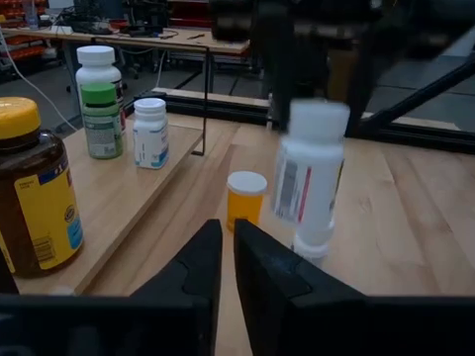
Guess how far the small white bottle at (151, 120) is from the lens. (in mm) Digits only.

396

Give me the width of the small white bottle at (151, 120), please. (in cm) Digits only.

4.1

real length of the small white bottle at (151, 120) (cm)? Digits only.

9.0

